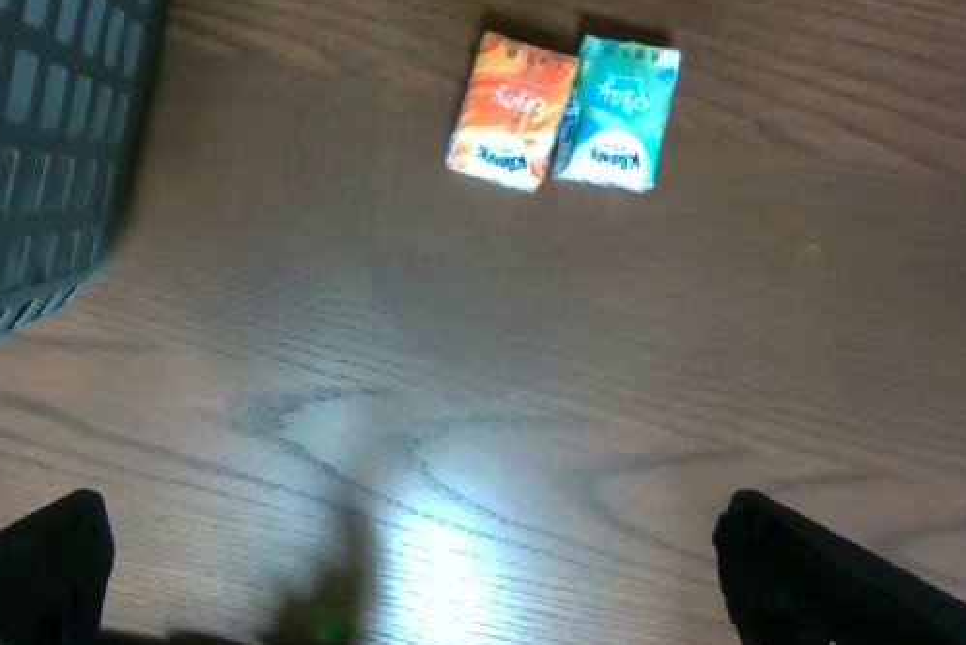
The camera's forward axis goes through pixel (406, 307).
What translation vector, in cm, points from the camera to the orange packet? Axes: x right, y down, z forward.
[5.6, -11.0, 33.1]
